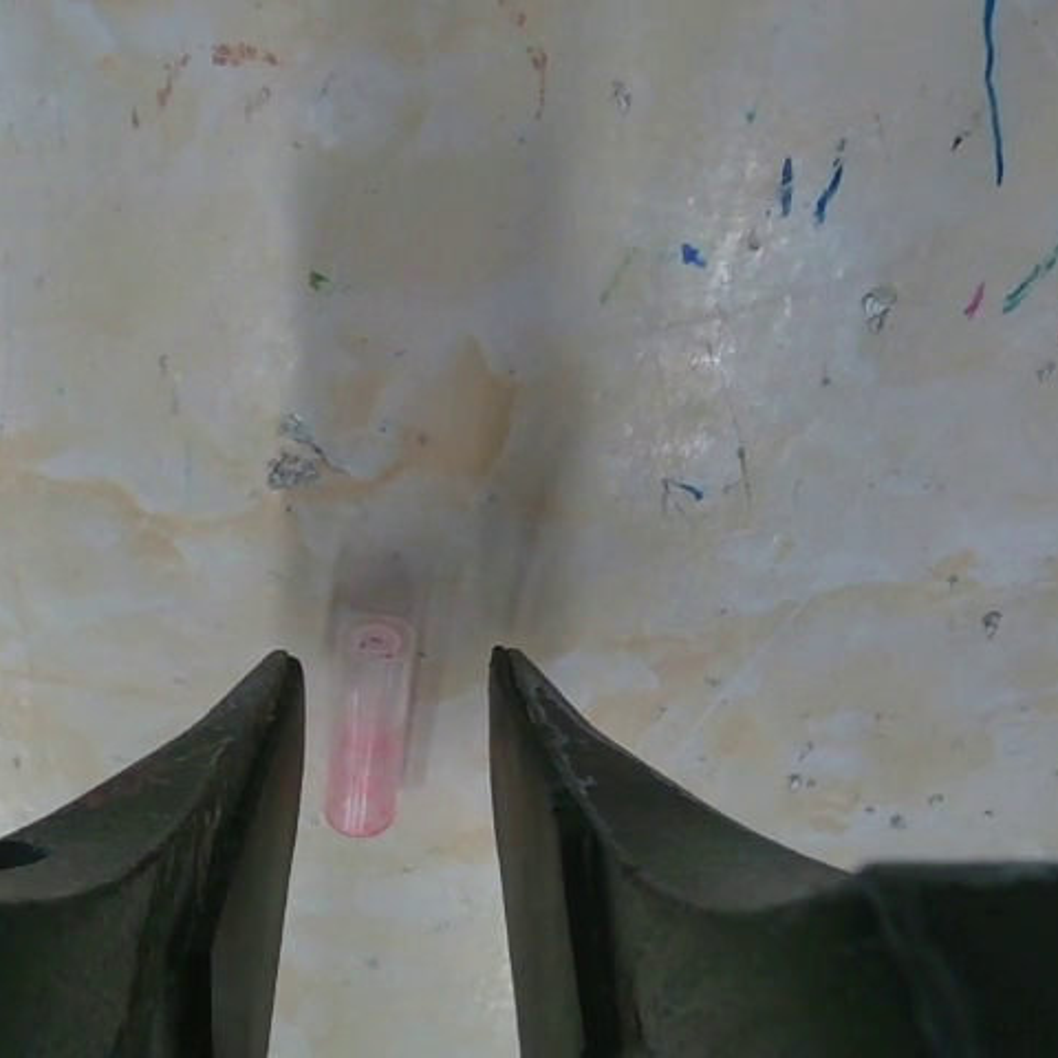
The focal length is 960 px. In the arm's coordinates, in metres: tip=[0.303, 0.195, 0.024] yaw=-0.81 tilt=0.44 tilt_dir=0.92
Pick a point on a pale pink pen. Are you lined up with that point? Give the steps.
Pale pink pen: at (378, 638)
Spot straight below the gripper: (400, 642)
Offset right in the picture: about -0.004 m
Offset up in the picture: about 0.001 m
Picture right, in the arm's axes = (cos(yaw), sin(yaw)) = (cos(-0.81), sin(-0.81)) = (0.689, -0.724)
Picture up, in the arm's axes = (-sin(yaw), cos(yaw)) = (0.724, 0.689)
Move = offset right * picture right + offset up * picture up = -0.004 * (0.689, -0.724) + 0.001 * (0.724, 0.689) = (-0.002, 0.004) m
Target = tip + move = (0.303, 0.195) + (-0.002, 0.004) = (0.301, 0.199) m
Length of the move = sqrt((-0.002)^2 + 0.004^2) = 0.004 m
Lined up (within 0.02 m)? 0.004 < 0.02, so yes
